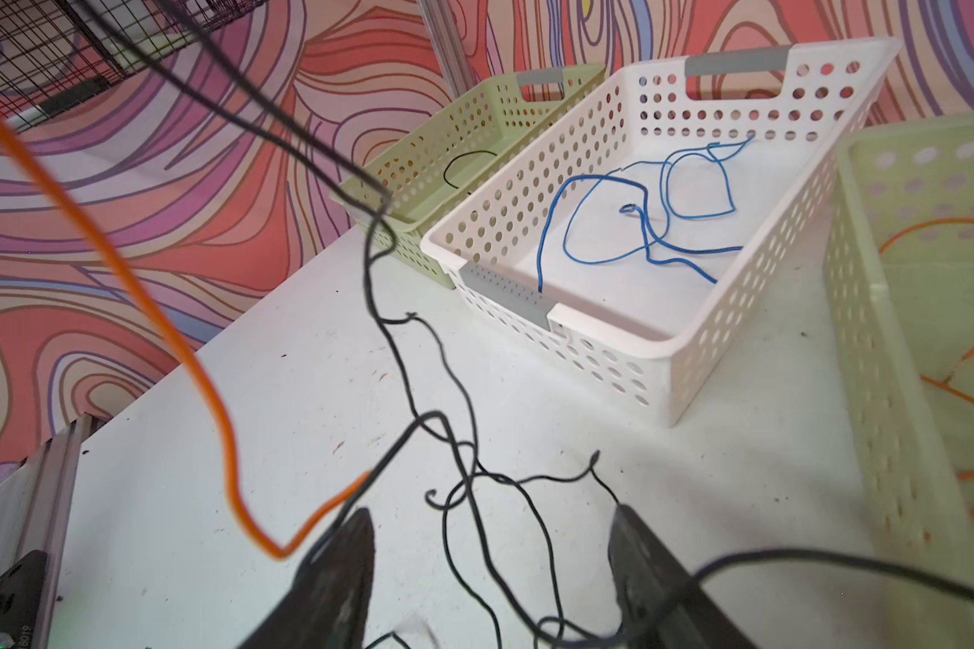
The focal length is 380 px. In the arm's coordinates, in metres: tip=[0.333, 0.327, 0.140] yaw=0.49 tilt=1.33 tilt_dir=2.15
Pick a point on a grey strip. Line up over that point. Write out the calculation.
Grey strip: pixel (490, 284)
Going straight down, the gripper lands at: (575, 635)
Offset right in the picture ≈ -0.008 m
Offset up in the picture ≈ 0.146 m
Picture right, in the arm's axes = (cos(yaw), sin(yaw)) = (cos(0.49), sin(0.49)) = (0.882, 0.471)
Picture up, in the arm's axes = (-sin(yaw), cos(yaw)) = (-0.471, 0.882)
Move = offset right × picture right + offset up × picture up = -0.008 × (0.882, 0.471) + 0.146 × (-0.471, 0.882) = (-0.076, 0.125) m
Goal = tip + move = (0.333, 0.327) + (-0.076, 0.125) = (0.257, 0.452) m
Length of the move = √((-0.076)² + 0.125²) = 0.146 m
Lined up before the move (within 0.02 m)? 0.146 ≥ 0.02, so no
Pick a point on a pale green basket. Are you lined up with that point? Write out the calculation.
Pale green basket: pixel (922, 154)
Going straight down, the gripper lands at: (575, 635)
Offset right in the picture ≈ 0.226 m
Offset up in the picture ≈ 0.156 m
Picture right, in the arm's axes = (cos(yaw), sin(yaw)) = (cos(0.49), sin(0.49)) = (0.882, 0.471)
Picture up, in the arm's axes = (-sin(yaw), cos(yaw)) = (-0.471, 0.882)
Move = offset right × picture right + offset up × picture up = 0.226 × (0.882, 0.471) + 0.156 × (-0.471, 0.882) = (0.126, 0.244) m
Goal = tip + move = (0.333, 0.327) + (0.126, 0.244) = (0.459, 0.571) m
Length of the move = √(0.126² + 0.244²) = 0.275 m
Lined up (within 0.02 m)? 0.275 ≥ 0.02, so no
